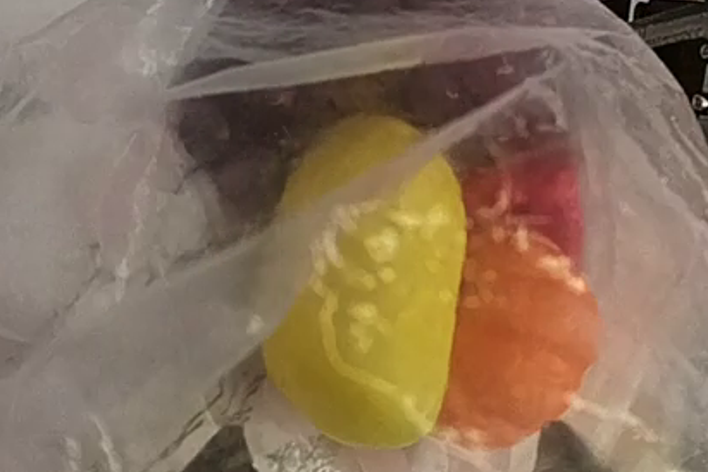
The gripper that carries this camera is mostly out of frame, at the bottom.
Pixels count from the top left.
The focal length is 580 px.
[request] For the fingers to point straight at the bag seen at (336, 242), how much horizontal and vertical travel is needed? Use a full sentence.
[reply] To face the bag seen at (336, 242) head-on, the hand should translate 1.5 cm to the left and 0.0 cm up.
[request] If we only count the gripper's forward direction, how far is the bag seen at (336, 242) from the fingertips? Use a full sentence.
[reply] Measured along the approach axis, the fingertips are short of the bag seen at (336, 242) by 6.9 cm.
